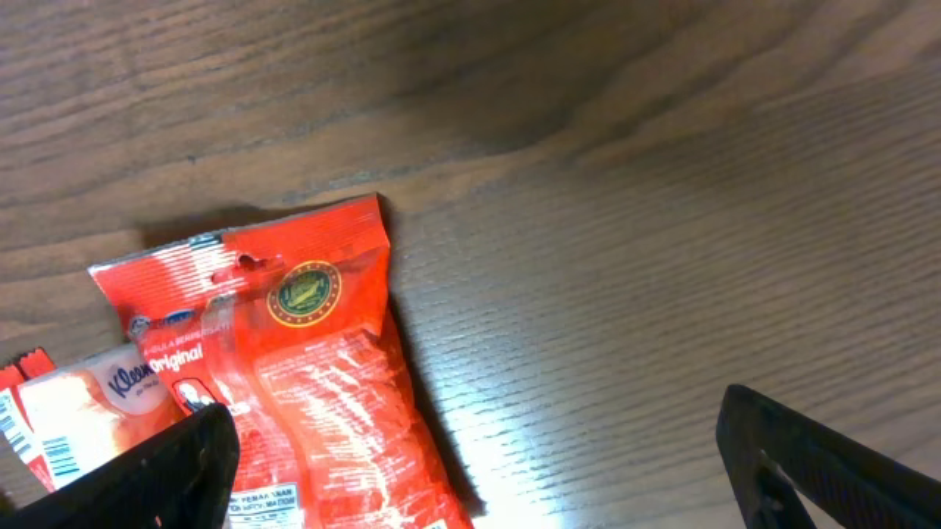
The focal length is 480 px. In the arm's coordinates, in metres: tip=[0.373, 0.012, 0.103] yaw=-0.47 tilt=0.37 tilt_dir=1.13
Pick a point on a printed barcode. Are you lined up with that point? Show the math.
Printed barcode: at (63, 465)
Going straight down, the gripper lands at: (470, 328)
Offset right in the picture ~ -0.137 m
Offset up in the picture ~ -0.038 m
Picture right, in the arm's axes = (cos(yaw), sin(yaw)) = (cos(-0.47), sin(-0.47)) = (0.892, -0.453)
Picture up, in the arm's axes = (-sin(yaw), cos(yaw)) = (0.453, 0.892)
Move = offset right * picture right + offset up * picture up = -0.137 * (0.892, -0.453) + (-0.038) * (0.453, 0.892) = (-0.139, 0.028) m
New position = tip + move = (0.373, 0.012) + (-0.139, 0.028) = (0.234, 0.040) m
Length of the move = sqrt((-0.139)**2 + 0.028**2) = 0.142 m
Lined up (within 0.02 m)? 0.142 >= 0.02, so no
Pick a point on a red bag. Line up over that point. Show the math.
Red bag: at (253, 303)
Going straight down, the gripper lands at: (470, 328)
Offset right in the picture ~ -0.082 m
Offset up in the picture ~ 0.014 m
Picture right, in the arm's axes = (cos(yaw), sin(yaw)) = (cos(-0.47), sin(-0.47)) = (0.892, -0.453)
Picture up, in the arm's axes = (-sin(yaw), cos(yaw)) = (0.453, 0.892)
Move = offset right * picture right + offset up * picture up = -0.082 * (0.892, -0.453) + 0.014 * (0.453, 0.892) = (-0.067, 0.050) m
New position = tip + move = (0.373, 0.012) + (-0.067, 0.050) = (0.306, 0.062) m
Length of the move = sqrt((-0.067)**2 + 0.050**2) = 0.084 m
Lined up to begin with (within 0.02 m)? 0.084 >= 0.02, so no
